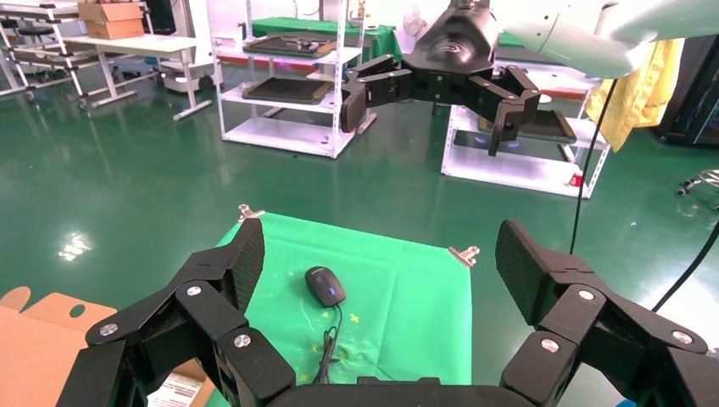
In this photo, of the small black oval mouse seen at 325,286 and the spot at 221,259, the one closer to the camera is the spot at 221,259.
